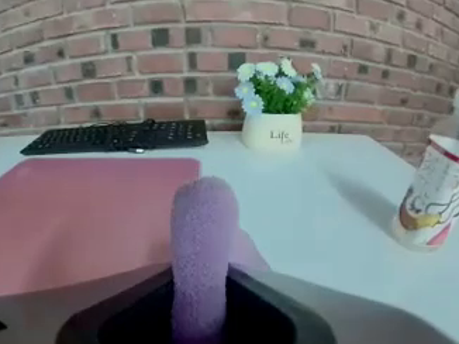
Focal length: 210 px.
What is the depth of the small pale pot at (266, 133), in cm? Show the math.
Real span: about 12.2 cm
Opposite edges: (242, 133), (302, 133)
Apparent span = 302 - 242 = 60 px
Depth = focal length * real span / apparent span = 210 * 12.2 / 60 = 42.7 cm
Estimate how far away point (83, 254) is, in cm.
19.9
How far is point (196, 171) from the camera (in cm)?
35.2
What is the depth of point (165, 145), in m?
0.426
